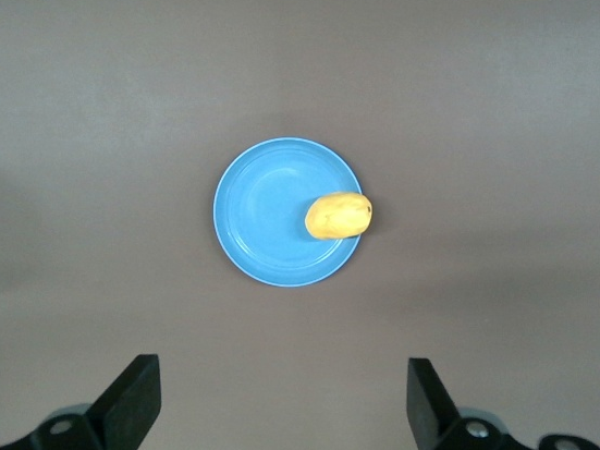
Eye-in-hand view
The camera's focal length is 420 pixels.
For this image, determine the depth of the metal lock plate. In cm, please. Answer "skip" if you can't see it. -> skip
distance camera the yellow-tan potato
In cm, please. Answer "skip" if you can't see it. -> 51.4cm
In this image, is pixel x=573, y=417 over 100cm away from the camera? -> no
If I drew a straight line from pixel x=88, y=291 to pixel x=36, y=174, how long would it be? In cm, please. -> 17.5cm
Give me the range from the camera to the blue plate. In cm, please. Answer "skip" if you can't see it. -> 58.1cm
